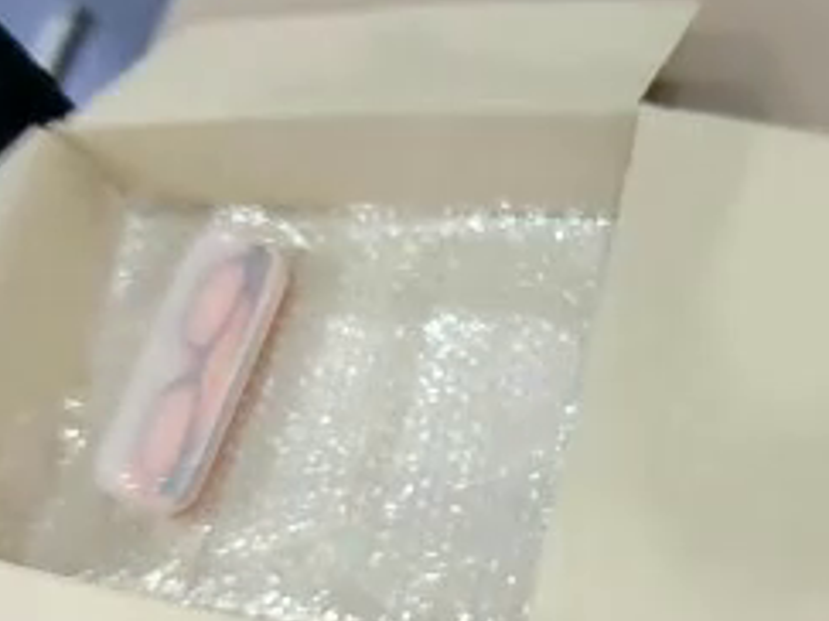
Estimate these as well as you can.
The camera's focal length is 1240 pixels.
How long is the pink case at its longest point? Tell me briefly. My estimate is 16cm.
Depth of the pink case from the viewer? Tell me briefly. It's 65cm away.
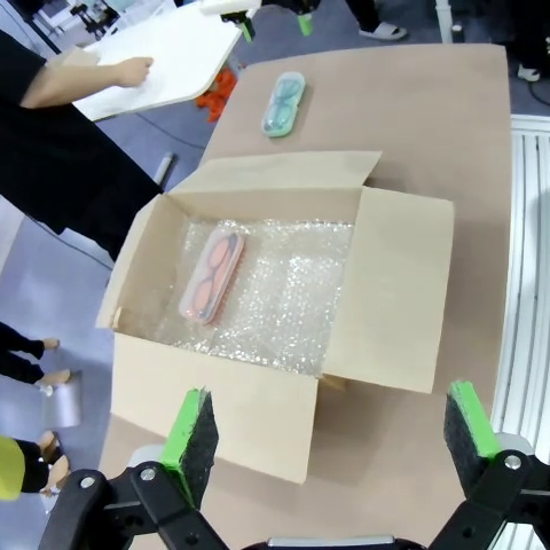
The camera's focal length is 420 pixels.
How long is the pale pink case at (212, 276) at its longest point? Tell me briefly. My estimate is 16cm.
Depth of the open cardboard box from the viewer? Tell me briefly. It's 47cm away.
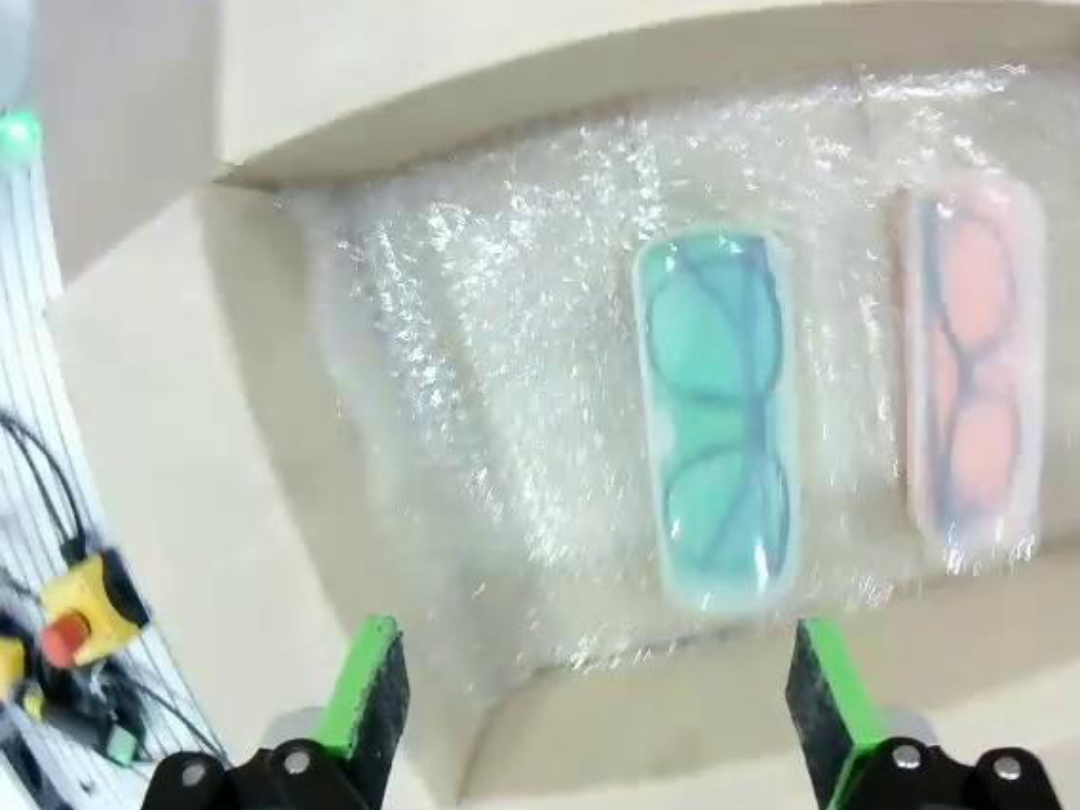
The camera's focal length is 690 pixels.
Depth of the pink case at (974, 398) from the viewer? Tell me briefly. It's 26cm away.
